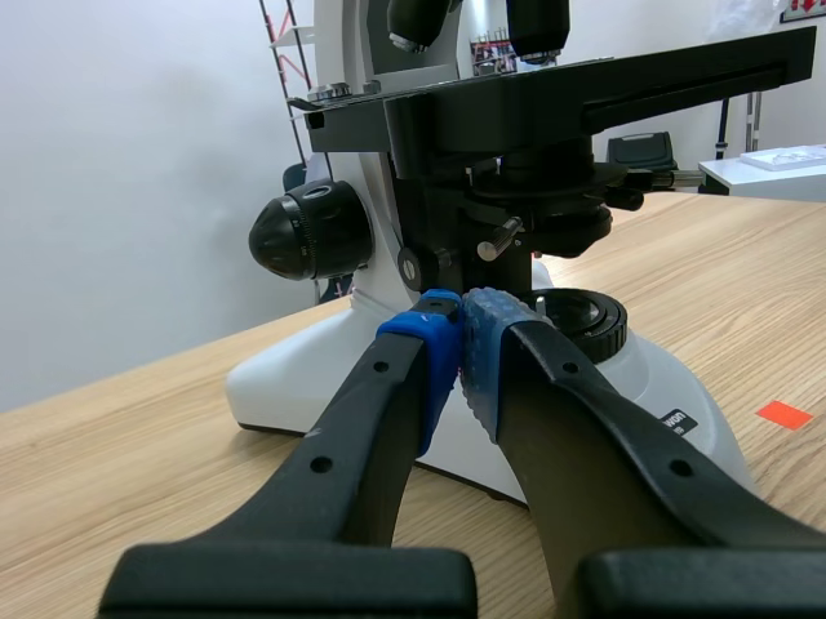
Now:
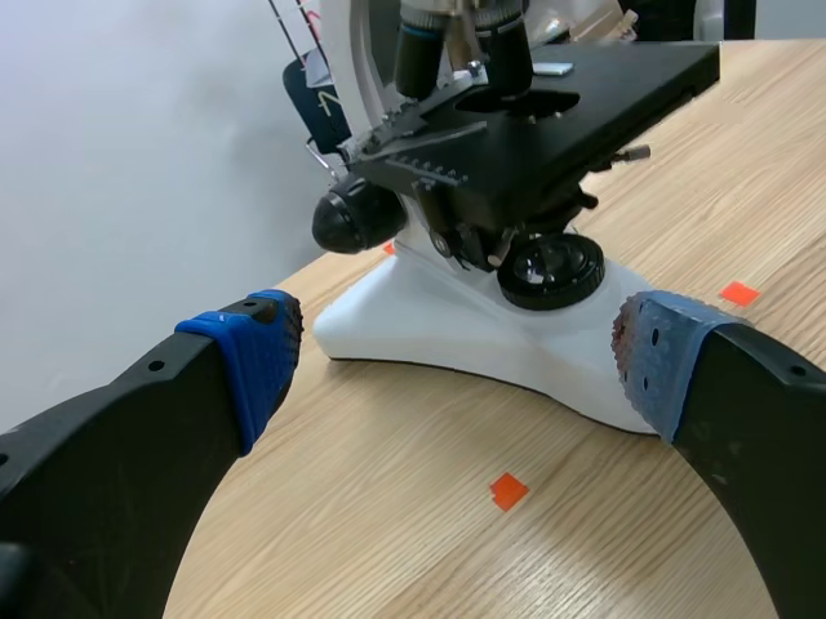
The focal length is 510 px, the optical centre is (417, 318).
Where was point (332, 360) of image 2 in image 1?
[243, 428]
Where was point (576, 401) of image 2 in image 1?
hidden
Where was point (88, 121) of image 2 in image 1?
[73, 168]
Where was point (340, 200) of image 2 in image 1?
[293, 204]
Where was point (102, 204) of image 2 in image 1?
[59, 250]
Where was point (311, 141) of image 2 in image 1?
hidden
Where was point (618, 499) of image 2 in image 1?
out of view
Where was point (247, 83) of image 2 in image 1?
[249, 173]
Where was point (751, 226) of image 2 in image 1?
[784, 345]
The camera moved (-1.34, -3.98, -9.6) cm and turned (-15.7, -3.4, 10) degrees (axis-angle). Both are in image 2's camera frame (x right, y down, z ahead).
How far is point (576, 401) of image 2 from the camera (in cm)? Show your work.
In image 1: hidden, so can't triangulate
Depth ≈ 30.0 cm
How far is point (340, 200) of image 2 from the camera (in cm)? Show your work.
In image 1: (293, 204)
Lens distortion: small
Without the rotation = (293, 204) rotated by (15.7, 3.4, -10) degrees = (282, 71)
Shift in y = 71 − 200 = -129 px
Pixels from centre = 71 − 318 = -247 px
Depth = (focal length × move down − pixels from centre × move ahead) ÷ shift = (510 × (-3.98) − (-247) × (-9.6)) ÷ (-129) = (-2029.8 − 2371.2) ÷ (-129) = -4401 ÷ (-129) = 34.1 cm
